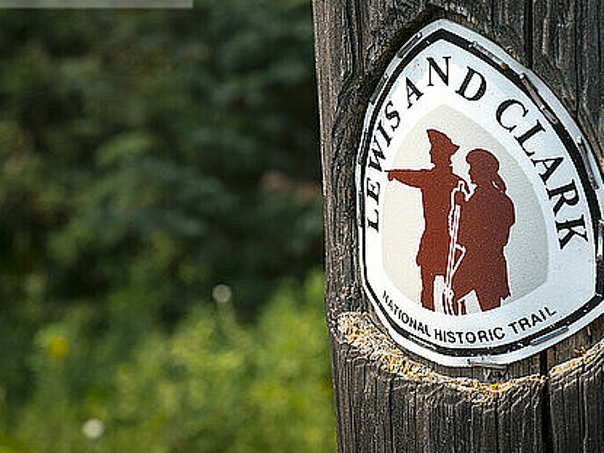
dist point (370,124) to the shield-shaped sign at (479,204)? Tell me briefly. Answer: Somewhere around 4.4cm.
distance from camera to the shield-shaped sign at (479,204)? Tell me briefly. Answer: About 37.9cm from the camera.
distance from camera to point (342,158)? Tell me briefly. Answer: It's roughly 41.1cm from the lens.
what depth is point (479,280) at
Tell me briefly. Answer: It's roughly 38.2cm from the lens.
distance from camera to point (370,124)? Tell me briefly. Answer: Estimated at 40.3cm.
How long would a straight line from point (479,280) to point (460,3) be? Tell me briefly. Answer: Estimated: 7.2cm.
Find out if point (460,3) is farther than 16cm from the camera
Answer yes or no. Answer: Yes.
